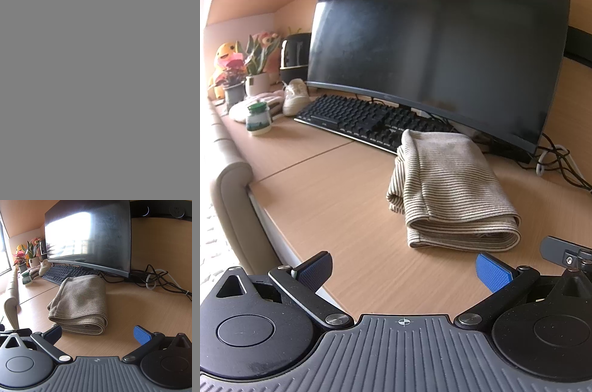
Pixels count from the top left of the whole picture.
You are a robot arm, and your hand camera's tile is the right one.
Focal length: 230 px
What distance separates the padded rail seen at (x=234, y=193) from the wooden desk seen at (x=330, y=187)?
7.3 in
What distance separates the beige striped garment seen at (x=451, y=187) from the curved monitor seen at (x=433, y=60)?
10.9 in
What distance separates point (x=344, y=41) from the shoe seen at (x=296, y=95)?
9.3 in
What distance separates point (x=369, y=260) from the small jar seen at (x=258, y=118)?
19.5 in
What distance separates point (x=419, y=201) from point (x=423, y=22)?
14.6 in
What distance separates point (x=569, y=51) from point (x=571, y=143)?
8.9 in
